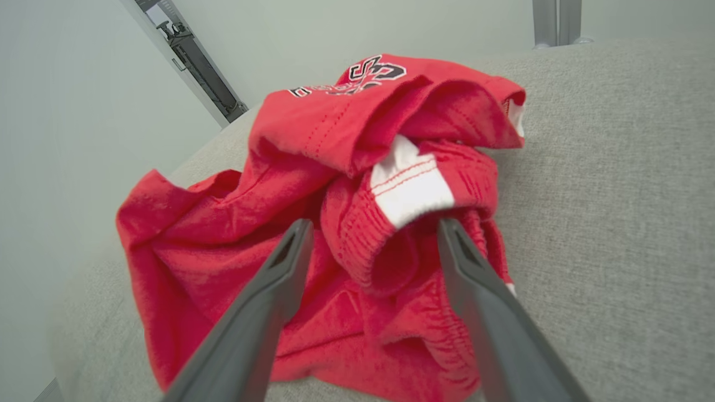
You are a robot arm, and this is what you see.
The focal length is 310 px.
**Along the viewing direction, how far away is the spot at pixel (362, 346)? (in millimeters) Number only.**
139

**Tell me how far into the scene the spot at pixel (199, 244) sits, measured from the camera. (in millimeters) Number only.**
161

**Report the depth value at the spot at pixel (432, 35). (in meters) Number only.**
0.640

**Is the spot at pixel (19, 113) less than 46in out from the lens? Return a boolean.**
True

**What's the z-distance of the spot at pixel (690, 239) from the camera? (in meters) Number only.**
0.121

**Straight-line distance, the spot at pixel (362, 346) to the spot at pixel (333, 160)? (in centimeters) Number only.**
8.6

